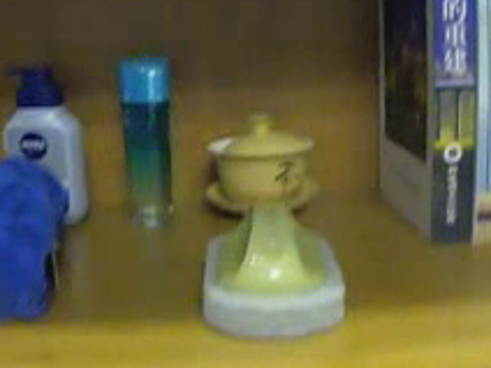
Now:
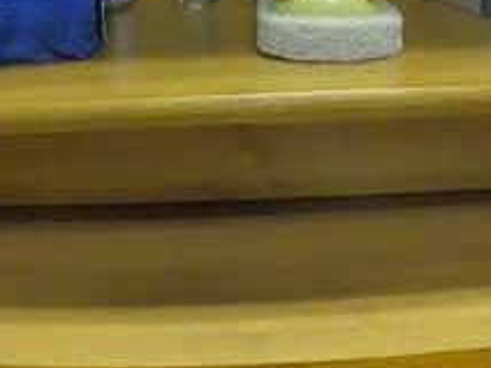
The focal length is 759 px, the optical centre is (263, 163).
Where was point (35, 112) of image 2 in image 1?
out of view
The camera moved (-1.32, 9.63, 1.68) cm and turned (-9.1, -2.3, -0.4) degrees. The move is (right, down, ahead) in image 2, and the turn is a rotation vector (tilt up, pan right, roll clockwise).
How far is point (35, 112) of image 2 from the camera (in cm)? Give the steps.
Match in image 1: out of view, so can't triangulate
Estimated depth: about 31.4 cm
